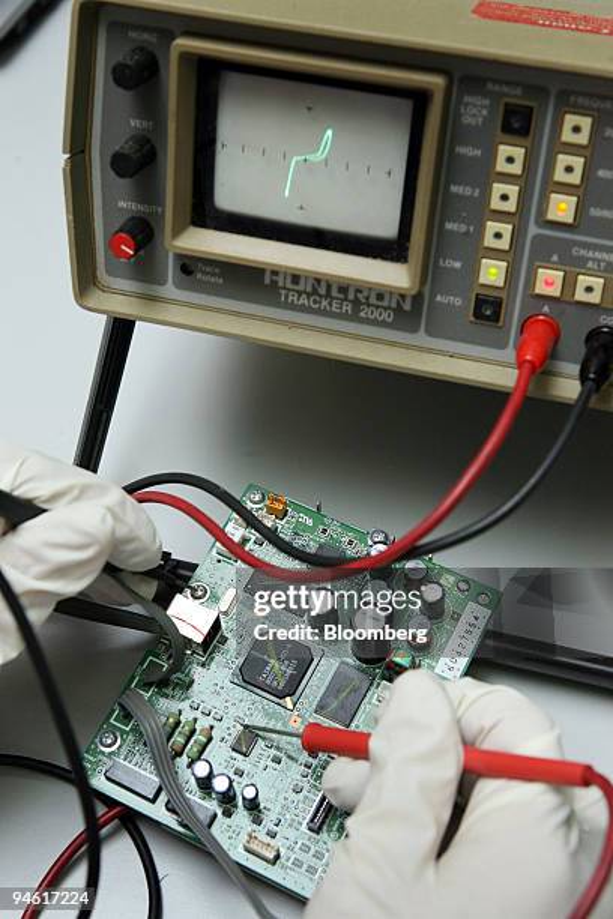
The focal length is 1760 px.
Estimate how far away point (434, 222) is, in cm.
73.2
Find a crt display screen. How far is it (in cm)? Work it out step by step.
Position in the image: (307, 161)
Edge pixels: (196, 134), (412, 188)
Apparent span = √((412 − 196)² + (188 − 134)²) = 223 px
True span ≈ 9.3 cm
Depth = focal length × true span ÷ apparent span = 1760 × 9.3 ÷ 223 = 73.4 cm
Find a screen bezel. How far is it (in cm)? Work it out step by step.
Position in the image: (275, 247)
Edge pixels: (170, 114), (431, 222)
Apparent span = √((431 − 170)² + (222 − 114)²) = 282 px
True span ≈ 11.8 cm
Depth = focal length × true span ÷ apparent span = 1760 × 11.8 ÷ 282 = 73.6 cm
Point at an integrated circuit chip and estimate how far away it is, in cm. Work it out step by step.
Position in the image: (277, 665)
Edge pixels: (241, 671), (311, 659)
Apparent span = √((311 − 241)² + (671 − 659)²) = 71 px
True span ≈ 3.1 cm
Depth = focal length × true span ÷ apparent span = 1760 × 3.1 ÷ 71 = 76.8 cm
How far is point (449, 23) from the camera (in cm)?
70.1
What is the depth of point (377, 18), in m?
0.698
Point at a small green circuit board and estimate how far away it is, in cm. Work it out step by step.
Position in the image: (265, 699)
Edge pixels: (169, 828), (424, 560)
Apparent span = √((424 − 169)² + (828 − 560)²) = 370 px
True span ≈ 15.8 cm
Depth = focal length × true span ÷ apparent span = 1760 × 15.8 ÷ 370 = 75.2 cm
